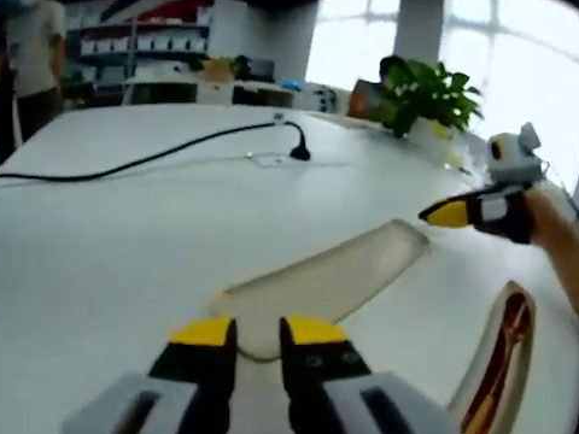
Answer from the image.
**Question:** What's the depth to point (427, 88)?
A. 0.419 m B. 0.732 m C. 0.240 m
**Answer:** B.

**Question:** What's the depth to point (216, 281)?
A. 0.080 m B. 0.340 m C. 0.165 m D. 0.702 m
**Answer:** C.

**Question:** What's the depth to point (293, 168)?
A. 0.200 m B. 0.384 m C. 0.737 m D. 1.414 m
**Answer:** B.

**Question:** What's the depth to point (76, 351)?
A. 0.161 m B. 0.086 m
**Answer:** B.

